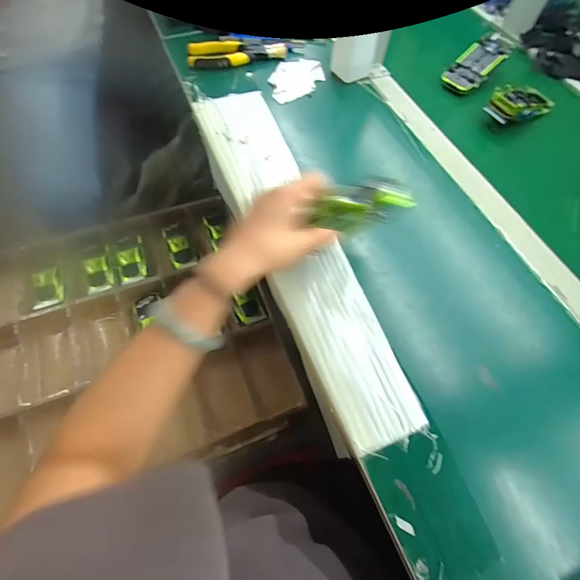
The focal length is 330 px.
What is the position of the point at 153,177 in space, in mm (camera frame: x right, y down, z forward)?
(-334, -277, 820)

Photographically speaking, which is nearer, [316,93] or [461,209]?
[461,209]

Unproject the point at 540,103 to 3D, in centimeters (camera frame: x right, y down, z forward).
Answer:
(42.2, -31.4, 56.5)

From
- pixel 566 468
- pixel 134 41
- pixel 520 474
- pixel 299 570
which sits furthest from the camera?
pixel 134 41

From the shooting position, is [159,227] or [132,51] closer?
[159,227]

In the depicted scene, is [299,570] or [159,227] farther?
[159,227]

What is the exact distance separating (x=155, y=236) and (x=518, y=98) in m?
0.680

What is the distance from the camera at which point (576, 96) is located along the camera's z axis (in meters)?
0.608

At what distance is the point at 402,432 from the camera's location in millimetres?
321

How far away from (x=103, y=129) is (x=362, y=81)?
2.404 ft

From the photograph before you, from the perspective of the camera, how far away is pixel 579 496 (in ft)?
1.444

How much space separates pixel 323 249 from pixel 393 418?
19.9cm

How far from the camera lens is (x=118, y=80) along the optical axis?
35.41 inches

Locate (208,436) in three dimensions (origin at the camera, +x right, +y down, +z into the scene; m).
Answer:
(-0.119, 0.215, 0.492)

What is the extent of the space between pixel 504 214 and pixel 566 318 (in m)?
0.156

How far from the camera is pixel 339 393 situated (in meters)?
0.334

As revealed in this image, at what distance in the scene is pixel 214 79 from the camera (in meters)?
0.568

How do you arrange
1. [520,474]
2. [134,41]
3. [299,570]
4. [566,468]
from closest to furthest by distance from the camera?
[299,570] → [566,468] → [520,474] → [134,41]

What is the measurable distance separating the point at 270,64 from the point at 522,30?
1.694 feet

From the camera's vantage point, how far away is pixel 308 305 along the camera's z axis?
377 millimetres

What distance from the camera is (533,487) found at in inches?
19.77

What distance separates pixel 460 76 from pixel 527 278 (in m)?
0.389

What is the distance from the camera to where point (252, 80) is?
56.6 cm
